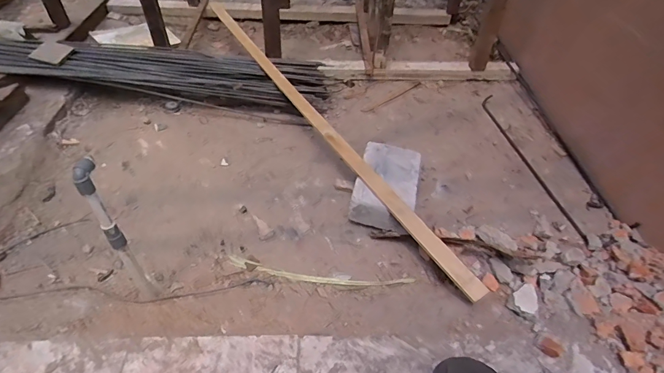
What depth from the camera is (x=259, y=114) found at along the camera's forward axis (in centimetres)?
165.1

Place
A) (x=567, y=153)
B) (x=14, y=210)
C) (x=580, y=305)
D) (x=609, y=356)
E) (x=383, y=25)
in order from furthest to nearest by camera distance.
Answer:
(x=383, y=25) → (x=567, y=153) → (x=14, y=210) → (x=580, y=305) → (x=609, y=356)

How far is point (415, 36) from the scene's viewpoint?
2.217 m

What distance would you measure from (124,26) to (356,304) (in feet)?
6.393

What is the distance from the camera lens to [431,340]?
0.947 meters

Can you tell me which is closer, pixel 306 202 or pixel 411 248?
pixel 411 248

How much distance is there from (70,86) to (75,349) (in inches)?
48.17

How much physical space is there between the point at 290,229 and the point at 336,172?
0.977 ft

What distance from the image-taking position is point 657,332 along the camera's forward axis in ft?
3.094

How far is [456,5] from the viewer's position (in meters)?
2.242

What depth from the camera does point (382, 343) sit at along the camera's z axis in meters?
0.936

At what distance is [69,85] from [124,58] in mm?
260

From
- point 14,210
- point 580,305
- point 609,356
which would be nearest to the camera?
point 609,356

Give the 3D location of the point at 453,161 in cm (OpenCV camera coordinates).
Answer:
(46.7, -9.5, 149.3)

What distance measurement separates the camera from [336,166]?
1.448m

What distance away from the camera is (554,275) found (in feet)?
3.571

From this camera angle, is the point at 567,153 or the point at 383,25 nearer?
the point at 567,153

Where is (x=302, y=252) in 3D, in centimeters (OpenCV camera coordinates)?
(-8.9, 20.2, 118.9)

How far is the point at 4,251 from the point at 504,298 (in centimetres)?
143.9

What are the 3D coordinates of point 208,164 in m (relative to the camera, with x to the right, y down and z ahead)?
(-0.461, -0.082, 1.458)

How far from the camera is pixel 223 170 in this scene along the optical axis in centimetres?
143.5

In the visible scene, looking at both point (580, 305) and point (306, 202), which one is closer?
point (580, 305)

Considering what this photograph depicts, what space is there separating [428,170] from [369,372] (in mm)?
794
